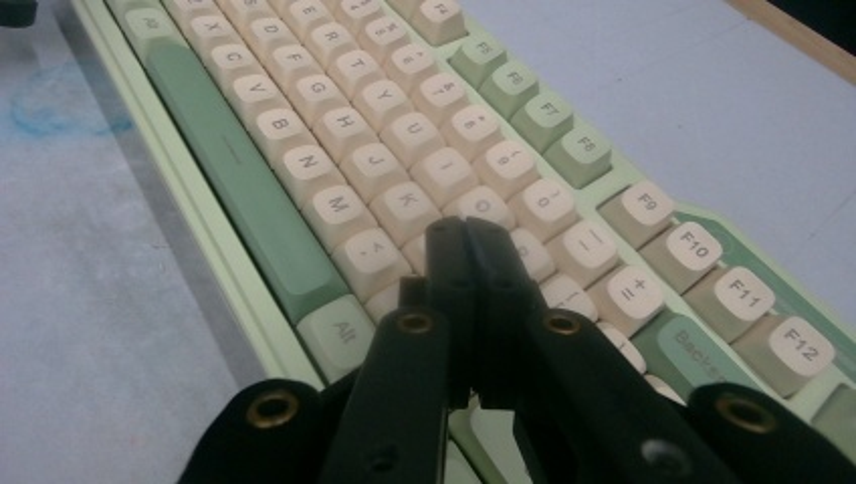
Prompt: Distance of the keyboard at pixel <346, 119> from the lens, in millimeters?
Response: About 150 millimeters.

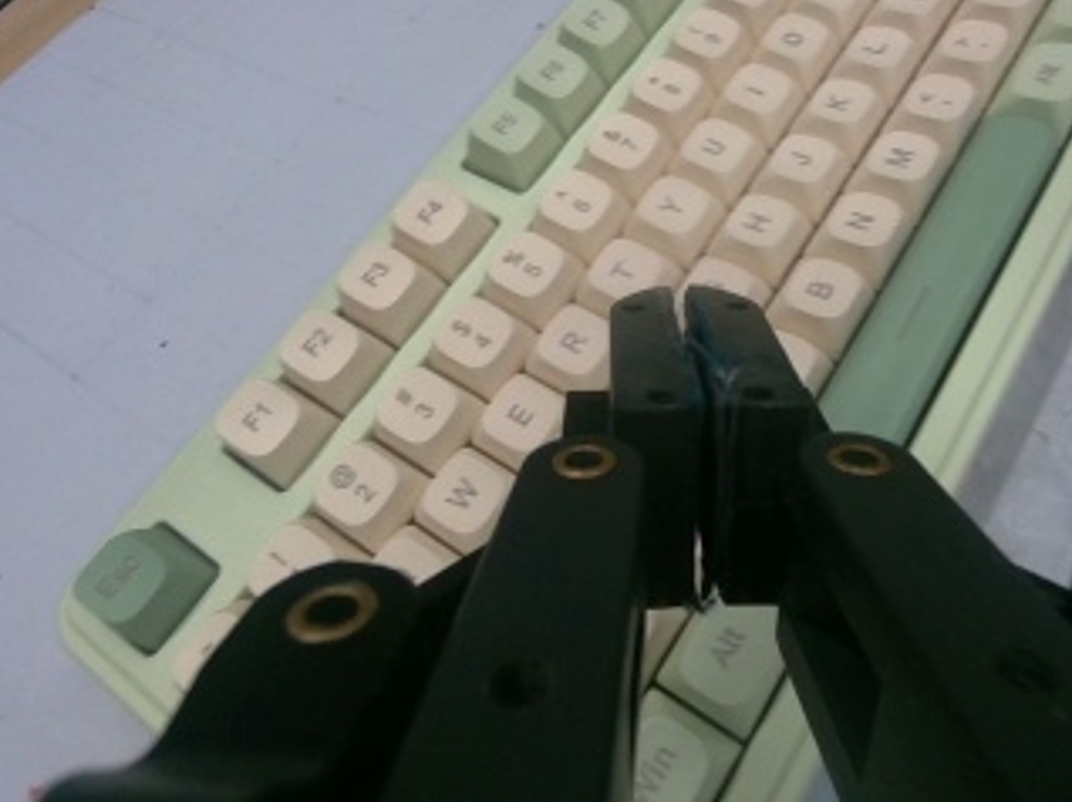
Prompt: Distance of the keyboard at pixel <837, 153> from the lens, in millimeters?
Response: About 160 millimeters.

